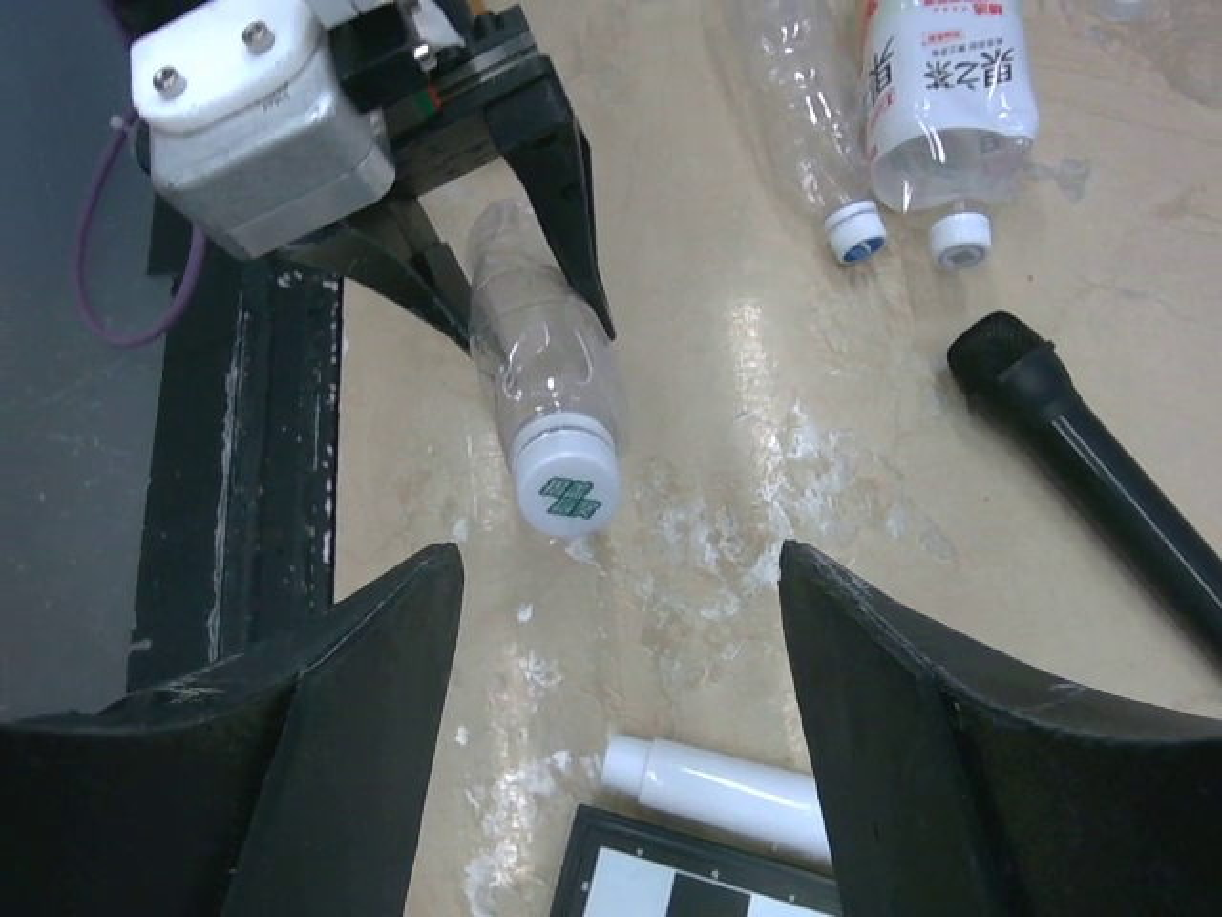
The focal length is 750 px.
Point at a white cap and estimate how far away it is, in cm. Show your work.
Pixel: (562, 457)
Endpoints: (553, 415), (580, 535)
Apparent span = sqrt((580 - 553)^2 + (535 - 415)^2) = 123 px
Real span: about 3.5 cm
Depth = focal length * real span / apparent span = 750 * 3.5 / 123 = 21.3 cm
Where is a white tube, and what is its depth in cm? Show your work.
Pixel: (766, 803)
Endpoints: (712, 824), (734, 759)
Apparent span = sqrt((734 - 712)^2 + (824 - 759)^2) = 69 px
Real span: about 3.0 cm
Depth = focal length * real span / apparent span = 750 * 3.0 / 69 = 32.6 cm
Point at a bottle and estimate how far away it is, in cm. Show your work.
Pixel: (951, 119)
Endpoints: (865, 134), (1035, 134)
Apparent span = 1035 - 865 = 170 px
Real span: about 8.5 cm
Depth = focal length * real span / apparent span = 750 * 8.5 / 170 = 37.5 cm
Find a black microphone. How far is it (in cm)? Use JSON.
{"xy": [1012, 377], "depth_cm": 37.0}
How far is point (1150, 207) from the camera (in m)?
0.439
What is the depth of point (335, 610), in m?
0.107
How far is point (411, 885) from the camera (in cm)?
36.9
